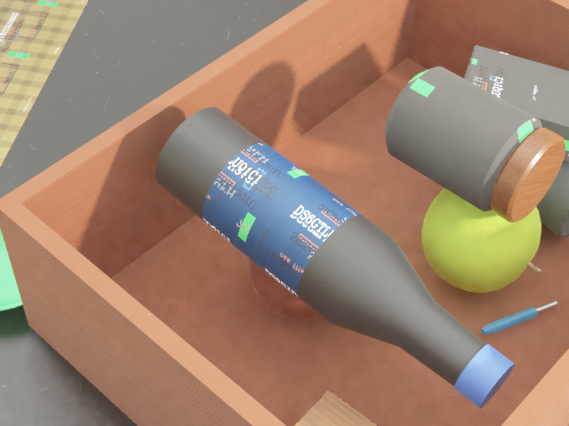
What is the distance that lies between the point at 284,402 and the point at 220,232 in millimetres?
116

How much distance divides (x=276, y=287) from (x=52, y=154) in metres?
0.241

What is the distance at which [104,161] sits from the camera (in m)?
0.587

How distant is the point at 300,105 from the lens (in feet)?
2.399

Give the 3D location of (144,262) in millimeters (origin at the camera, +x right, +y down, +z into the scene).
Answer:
(-97, 34, 673)

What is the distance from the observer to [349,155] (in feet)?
2.452

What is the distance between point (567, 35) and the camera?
69.8cm

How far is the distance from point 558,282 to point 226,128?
263 millimetres

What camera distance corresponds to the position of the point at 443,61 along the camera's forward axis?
79.9 cm

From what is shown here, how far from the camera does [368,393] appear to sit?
0.609 metres

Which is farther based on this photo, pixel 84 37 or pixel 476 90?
pixel 84 37

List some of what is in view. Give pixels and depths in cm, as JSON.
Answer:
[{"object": "jar", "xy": [474, 144], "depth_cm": 56.7}, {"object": "bottle", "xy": [320, 248], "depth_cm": 53.0}]

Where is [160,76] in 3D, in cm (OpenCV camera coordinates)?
(-10.3, -11.3, 80.6)

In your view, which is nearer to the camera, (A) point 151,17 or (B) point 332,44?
(B) point 332,44

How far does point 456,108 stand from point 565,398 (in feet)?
0.588

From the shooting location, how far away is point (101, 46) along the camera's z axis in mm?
830

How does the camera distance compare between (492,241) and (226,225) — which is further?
(492,241)

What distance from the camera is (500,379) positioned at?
50.6cm
